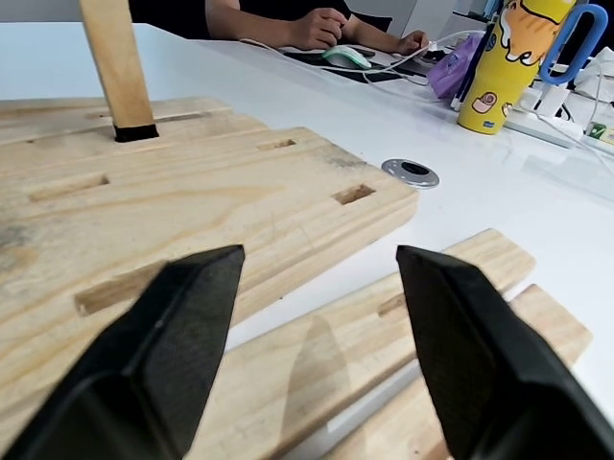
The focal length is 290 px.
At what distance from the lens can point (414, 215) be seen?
23.4 centimetres

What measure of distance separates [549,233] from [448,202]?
0.09m

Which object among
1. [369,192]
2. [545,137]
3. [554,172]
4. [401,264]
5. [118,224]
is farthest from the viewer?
[545,137]

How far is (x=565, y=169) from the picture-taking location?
397 millimetres

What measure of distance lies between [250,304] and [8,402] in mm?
82

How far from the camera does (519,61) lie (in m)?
0.39

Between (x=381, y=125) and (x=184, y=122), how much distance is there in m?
0.27

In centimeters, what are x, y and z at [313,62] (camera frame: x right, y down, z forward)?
(0.6, -42.2, 67.7)

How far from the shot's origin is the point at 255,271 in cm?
13.2

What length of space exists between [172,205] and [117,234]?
31 mm

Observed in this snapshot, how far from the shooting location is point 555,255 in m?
0.23

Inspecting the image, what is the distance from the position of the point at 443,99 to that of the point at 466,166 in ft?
1.10

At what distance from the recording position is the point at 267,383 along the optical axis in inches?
4.01

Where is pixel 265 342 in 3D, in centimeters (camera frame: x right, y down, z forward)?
(-1.8, 3.8, 11.2)

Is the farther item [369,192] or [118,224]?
[369,192]

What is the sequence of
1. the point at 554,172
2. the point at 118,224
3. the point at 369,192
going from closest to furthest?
the point at 118,224 → the point at 369,192 → the point at 554,172

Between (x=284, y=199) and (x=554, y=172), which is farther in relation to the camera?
(x=554, y=172)

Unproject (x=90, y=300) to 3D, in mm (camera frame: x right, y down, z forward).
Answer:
(-86, 22, 113)

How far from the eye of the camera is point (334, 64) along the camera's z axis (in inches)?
27.35

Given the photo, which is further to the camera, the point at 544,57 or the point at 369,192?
the point at 544,57

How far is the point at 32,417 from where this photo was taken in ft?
0.14

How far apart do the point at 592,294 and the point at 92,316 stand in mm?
284

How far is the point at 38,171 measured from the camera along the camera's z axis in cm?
16.4
